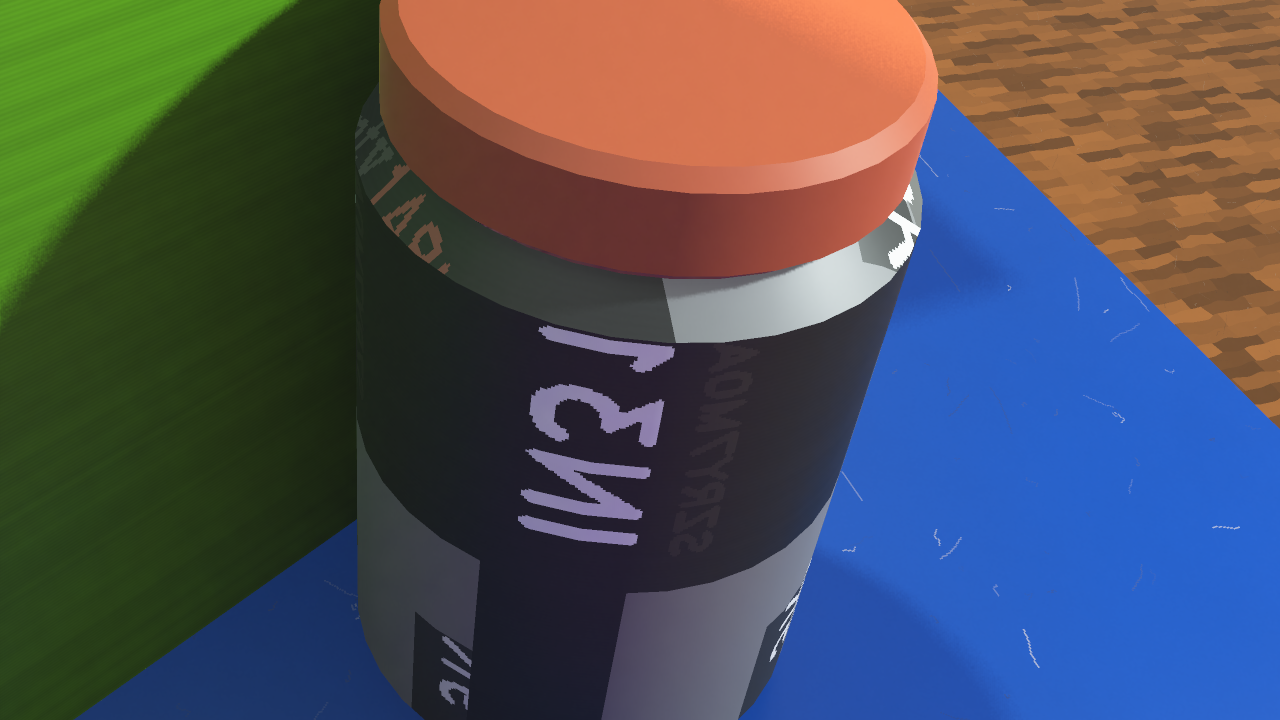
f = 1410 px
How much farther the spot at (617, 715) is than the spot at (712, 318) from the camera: 1.9 in.
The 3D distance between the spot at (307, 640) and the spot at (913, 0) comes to 66.4 in.
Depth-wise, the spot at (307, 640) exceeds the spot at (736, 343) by 3.0 in.
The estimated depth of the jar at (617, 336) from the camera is 6.1 in.
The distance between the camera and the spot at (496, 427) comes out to 6.6 in.
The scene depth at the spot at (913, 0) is 70.5 in.
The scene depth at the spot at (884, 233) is 6.7 in.
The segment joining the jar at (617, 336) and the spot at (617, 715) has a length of 2.9 in.
